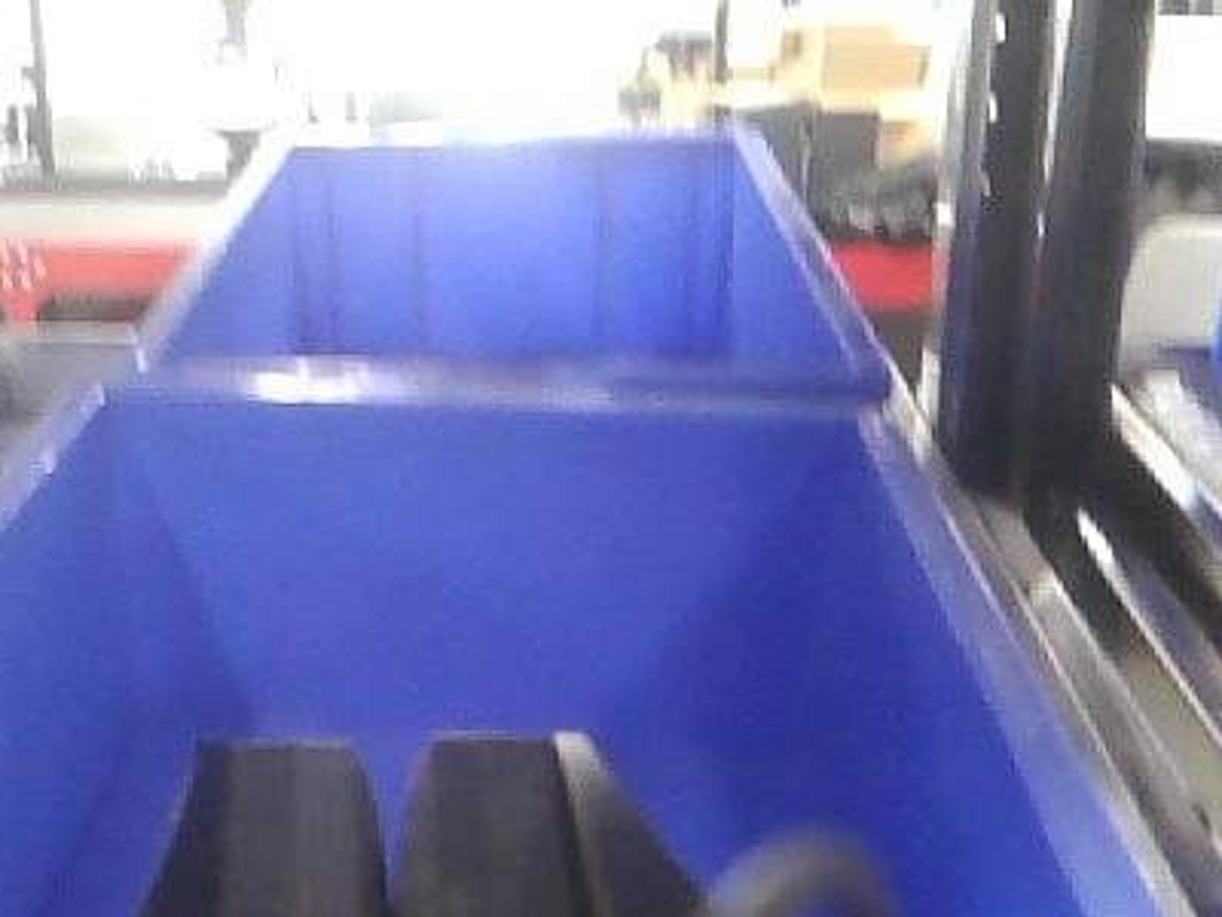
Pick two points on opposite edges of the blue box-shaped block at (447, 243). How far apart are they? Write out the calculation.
Actual size: about 36.2 cm
Endpoints: (226, 232), (833, 264)
Size in pixels = sqrt((833 - 226)^2 + (264 - 232)^2) = 608 px
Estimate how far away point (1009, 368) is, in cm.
96.7
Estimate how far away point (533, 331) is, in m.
1.14
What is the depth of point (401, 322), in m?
1.15
